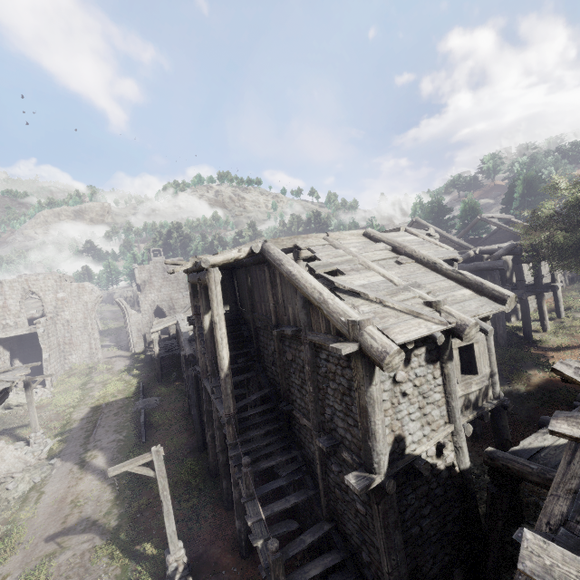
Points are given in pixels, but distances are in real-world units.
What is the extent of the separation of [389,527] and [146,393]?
23.8 meters

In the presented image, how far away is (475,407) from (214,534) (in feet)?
35.8

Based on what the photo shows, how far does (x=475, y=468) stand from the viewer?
36.2 feet

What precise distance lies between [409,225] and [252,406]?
19.1 metres

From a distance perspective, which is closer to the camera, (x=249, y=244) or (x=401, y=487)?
(x=401, y=487)

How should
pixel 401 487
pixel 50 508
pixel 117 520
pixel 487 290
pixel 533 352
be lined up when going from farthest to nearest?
pixel 533 352, pixel 50 508, pixel 117 520, pixel 487 290, pixel 401 487

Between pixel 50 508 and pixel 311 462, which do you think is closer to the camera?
pixel 311 462

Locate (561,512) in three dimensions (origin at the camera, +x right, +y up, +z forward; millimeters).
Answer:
(3316, -2718, 3543)

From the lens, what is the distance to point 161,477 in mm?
9406

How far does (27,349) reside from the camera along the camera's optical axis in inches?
1226

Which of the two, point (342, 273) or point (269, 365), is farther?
point (269, 365)

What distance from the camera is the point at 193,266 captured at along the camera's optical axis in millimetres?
11141

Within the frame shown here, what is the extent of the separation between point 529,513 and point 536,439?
411 centimetres

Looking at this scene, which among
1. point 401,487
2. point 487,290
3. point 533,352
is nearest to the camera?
point 401,487

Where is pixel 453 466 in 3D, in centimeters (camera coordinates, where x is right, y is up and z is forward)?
(418, -451, 742)

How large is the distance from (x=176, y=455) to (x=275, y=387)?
370 inches

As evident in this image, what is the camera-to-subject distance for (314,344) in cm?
841

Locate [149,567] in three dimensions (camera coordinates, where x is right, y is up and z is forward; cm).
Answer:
(-494, -980, 1023)

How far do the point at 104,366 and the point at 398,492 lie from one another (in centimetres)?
3377

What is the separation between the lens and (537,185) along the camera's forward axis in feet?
130

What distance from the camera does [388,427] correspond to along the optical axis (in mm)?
6602

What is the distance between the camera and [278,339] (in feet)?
35.0

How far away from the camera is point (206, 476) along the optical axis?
48.3 ft
